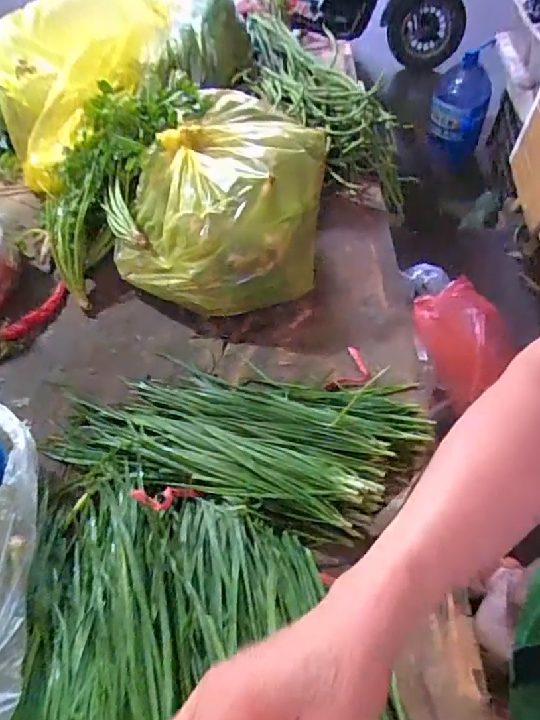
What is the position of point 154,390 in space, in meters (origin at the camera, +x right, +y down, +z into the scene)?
(-0.122, 0.032, 0.555)

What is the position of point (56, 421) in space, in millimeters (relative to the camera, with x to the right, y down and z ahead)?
(-220, 64, 538)

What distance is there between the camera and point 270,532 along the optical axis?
0.424m

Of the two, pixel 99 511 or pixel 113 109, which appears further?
pixel 113 109

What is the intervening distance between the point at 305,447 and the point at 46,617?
0.799 ft

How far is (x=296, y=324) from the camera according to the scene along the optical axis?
1.988 feet

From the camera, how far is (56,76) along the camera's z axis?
2.422ft

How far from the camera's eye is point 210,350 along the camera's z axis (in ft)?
1.964

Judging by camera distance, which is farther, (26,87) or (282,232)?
(26,87)

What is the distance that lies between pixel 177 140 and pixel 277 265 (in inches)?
7.69

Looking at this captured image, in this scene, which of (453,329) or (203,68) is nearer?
(203,68)

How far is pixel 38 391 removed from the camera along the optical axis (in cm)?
57.4

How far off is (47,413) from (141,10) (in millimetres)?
615

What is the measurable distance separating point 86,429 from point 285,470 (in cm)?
21.1

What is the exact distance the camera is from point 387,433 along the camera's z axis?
47.5 cm

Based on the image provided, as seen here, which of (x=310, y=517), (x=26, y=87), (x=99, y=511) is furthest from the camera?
(x=26, y=87)

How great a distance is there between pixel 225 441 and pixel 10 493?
7.36 inches

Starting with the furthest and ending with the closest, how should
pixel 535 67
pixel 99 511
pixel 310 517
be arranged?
pixel 535 67
pixel 99 511
pixel 310 517

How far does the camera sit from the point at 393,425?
18.94 inches

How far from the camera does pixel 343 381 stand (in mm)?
537

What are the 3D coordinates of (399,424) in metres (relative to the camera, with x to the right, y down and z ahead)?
(0.120, 0.060, 0.483)

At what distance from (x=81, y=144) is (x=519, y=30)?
1.670 m

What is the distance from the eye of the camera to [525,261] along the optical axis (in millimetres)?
1478
